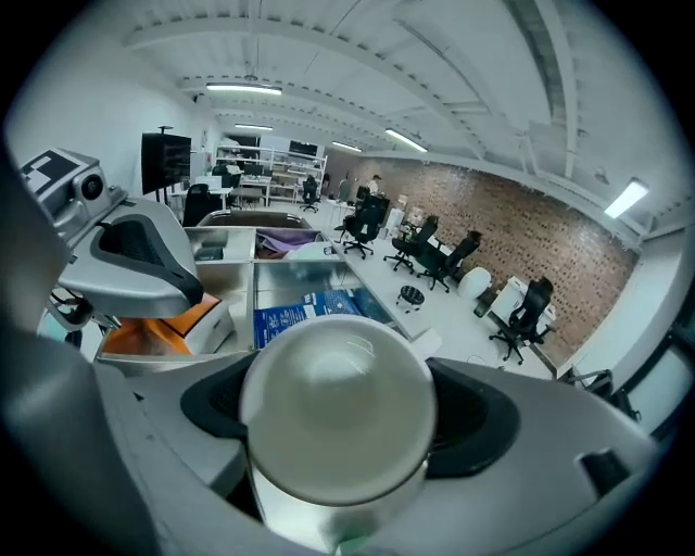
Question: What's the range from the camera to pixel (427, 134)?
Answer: 251.1cm or so.

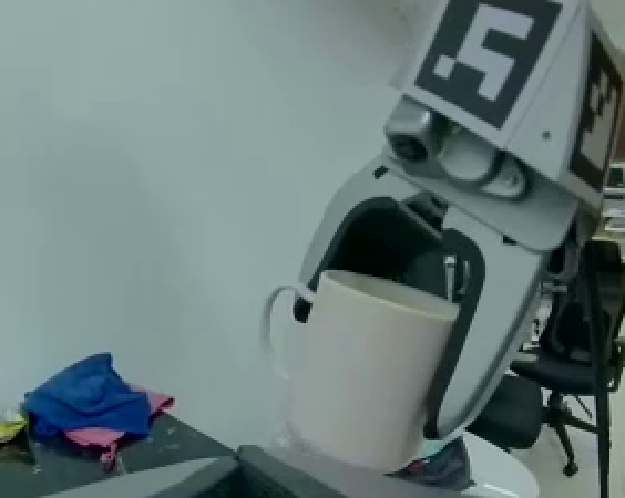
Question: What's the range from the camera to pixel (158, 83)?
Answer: 57.9cm or so.

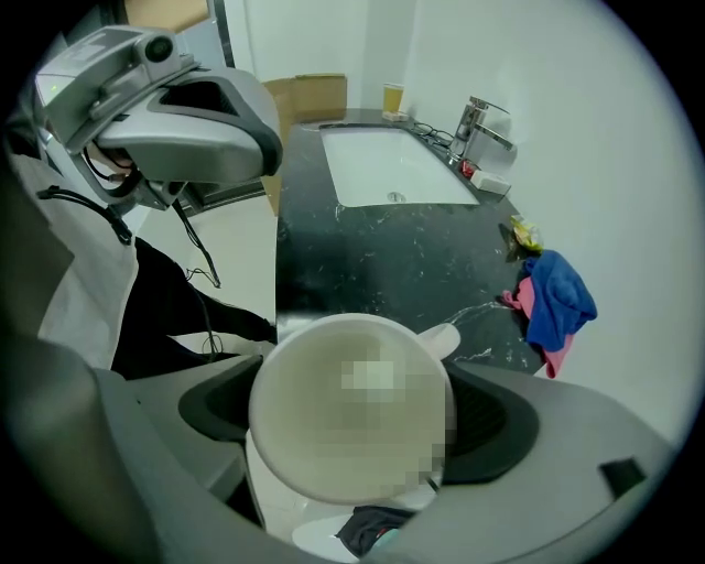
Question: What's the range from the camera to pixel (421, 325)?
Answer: 16.0cm or so.

